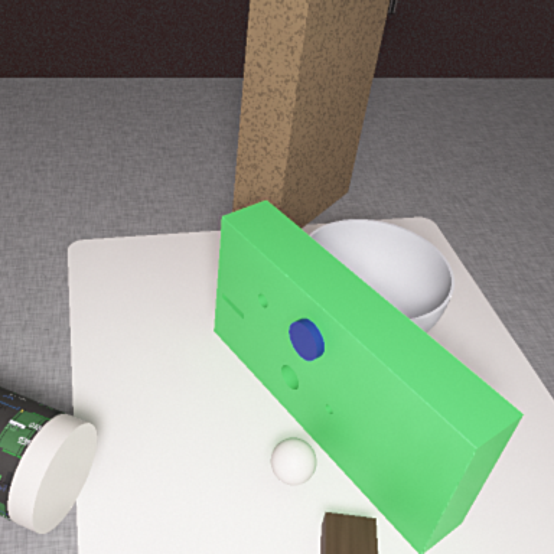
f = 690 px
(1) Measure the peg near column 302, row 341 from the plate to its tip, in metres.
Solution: approximately 0.006 m
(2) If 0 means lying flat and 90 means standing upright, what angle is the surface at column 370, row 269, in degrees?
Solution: approximately 56°
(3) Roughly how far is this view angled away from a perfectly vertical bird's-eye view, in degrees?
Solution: approximately 49°
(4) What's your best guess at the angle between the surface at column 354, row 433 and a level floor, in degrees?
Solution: approximately 90°
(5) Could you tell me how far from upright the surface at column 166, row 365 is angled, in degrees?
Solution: approximately 90°
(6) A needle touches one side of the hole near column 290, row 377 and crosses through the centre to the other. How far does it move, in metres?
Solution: approximately 0.018 m
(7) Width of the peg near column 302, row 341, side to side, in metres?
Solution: approximately 0.026 m
